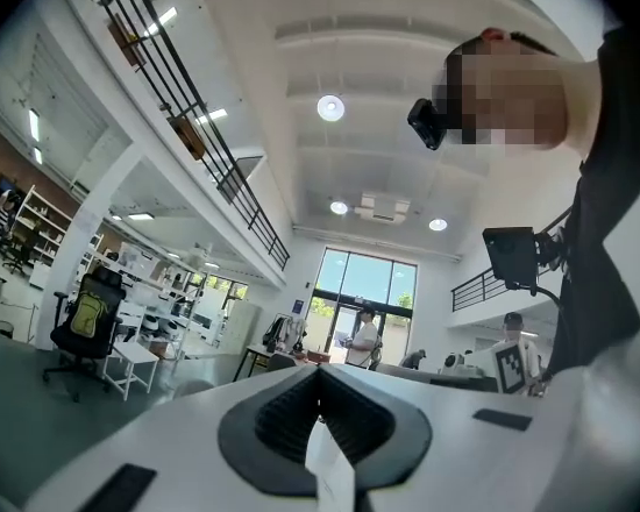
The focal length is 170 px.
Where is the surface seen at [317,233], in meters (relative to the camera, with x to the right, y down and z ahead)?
(-0.095, -0.768, 5.908)

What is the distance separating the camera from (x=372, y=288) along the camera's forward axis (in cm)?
520.3

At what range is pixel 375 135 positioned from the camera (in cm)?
347.6

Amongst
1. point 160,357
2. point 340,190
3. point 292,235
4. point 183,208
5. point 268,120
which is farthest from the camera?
point 292,235

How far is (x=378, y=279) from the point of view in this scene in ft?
17.38

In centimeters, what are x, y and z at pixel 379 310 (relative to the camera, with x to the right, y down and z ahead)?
(177.5, 156.8, 486.5)

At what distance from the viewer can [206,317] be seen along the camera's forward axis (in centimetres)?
514.8

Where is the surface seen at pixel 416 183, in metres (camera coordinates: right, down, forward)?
(2.415, -1.874, 4.051)

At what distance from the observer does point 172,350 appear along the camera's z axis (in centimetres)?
231.1

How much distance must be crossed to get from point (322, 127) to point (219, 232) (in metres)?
3.26

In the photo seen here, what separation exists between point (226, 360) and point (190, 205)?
3472mm

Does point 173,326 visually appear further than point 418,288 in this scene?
No

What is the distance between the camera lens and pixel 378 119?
3.17 m

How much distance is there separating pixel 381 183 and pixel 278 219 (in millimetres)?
2993

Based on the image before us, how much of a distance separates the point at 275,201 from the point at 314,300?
3105 millimetres

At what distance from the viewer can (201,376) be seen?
2.01 metres

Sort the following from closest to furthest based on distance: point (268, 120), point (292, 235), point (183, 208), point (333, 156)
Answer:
point (183, 208), point (268, 120), point (333, 156), point (292, 235)

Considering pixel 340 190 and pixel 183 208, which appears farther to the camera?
pixel 340 190

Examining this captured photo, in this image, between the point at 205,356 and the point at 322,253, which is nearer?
the point at 205,356

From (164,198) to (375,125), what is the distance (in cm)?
438.2

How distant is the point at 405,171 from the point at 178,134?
4584 millimetres

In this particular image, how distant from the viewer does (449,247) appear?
5.21 meters

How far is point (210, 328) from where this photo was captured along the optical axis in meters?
4.82
